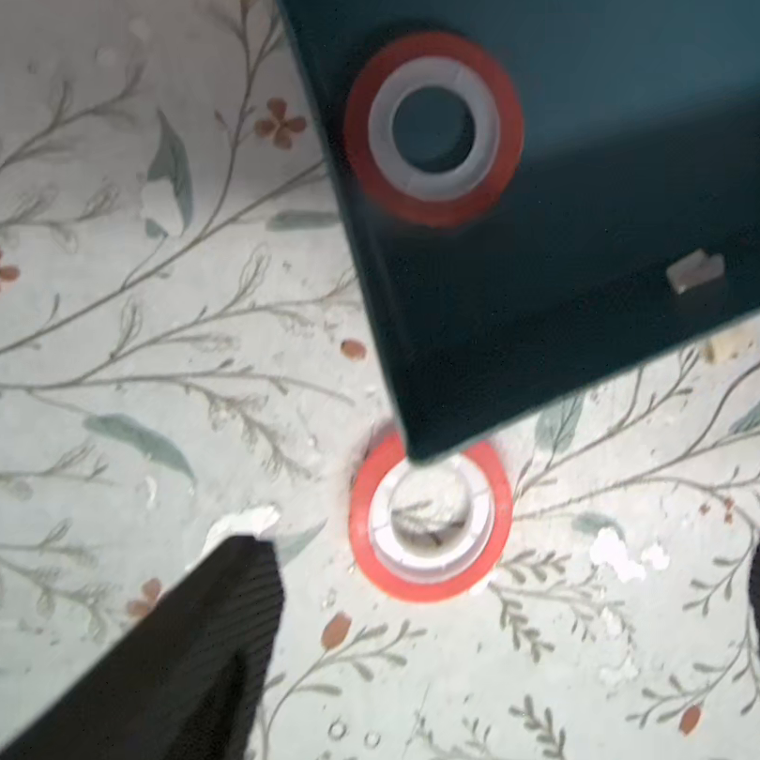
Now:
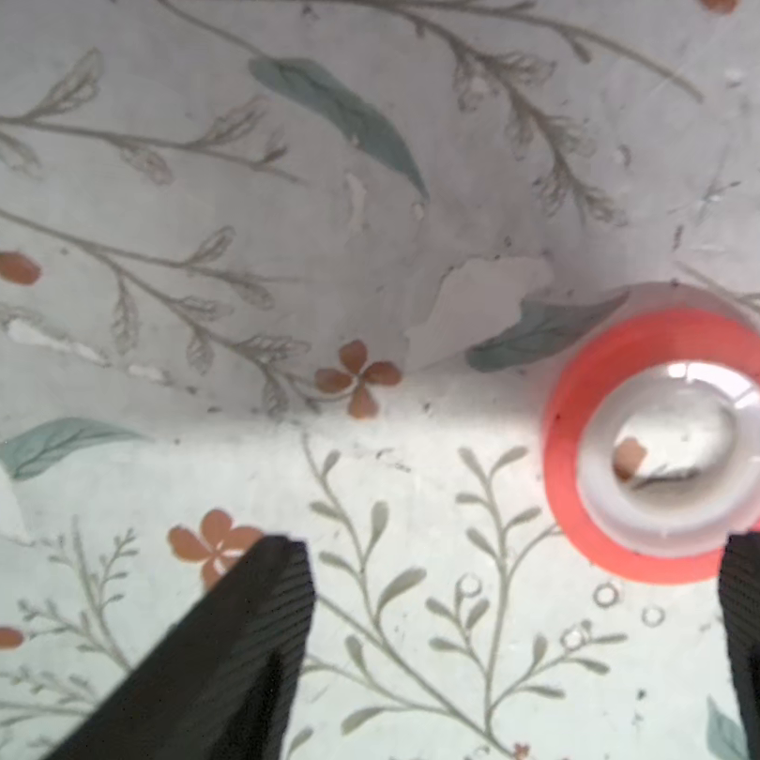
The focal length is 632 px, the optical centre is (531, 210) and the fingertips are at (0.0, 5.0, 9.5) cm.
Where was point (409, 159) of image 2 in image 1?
[184, 461]
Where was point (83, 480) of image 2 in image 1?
out of view
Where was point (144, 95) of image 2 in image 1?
[17, 447]
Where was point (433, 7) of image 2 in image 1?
[195, 377]
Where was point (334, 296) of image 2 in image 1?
[138, 552]
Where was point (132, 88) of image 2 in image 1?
[9, 445]
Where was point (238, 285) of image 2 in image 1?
[74, 554]
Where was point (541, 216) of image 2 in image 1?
[267, 482]
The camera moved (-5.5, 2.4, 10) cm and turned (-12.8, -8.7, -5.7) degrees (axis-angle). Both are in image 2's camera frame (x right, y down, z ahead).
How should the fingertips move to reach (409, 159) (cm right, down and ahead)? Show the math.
Match in image 1: (184, 461)
Lens distortion: small, but non-square pixels can throw off triangulation
Estimated depth ≈ 10.6 cm
Right of the camera = (x − centre x) × depth ÷ focal length = (409 − 531) × 10.6 ÷ 632 = -2.0 cm
Down from the camera = (y − centre y) × depth ÷ focal length = (159 − 210) × 10.6 ÷ 632 = -0.9 cm
From the fingertips = (right, down, depth) − fingertips = (-2.0, -0.9, 10.6) − (0.0, 5.0, 9.5) = (-2.0, -5.9, 1.1) cm
Between the fingers? no
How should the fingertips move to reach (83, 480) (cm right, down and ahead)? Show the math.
Match in image 1: out of view, so can't triangulate
Estimated depth ≈ 12.0 cm
Right of the camera ≈ -8.5 cm
Down from the camera ≈ 4.8 cm
From the fingertips = (right, down, depth) − fingertips = (-8.5, 4.8, 12.0) − (0.0, 5.0, 9.5) = (-8.5, -0.2, 2.5) cm
Between the fingers? no
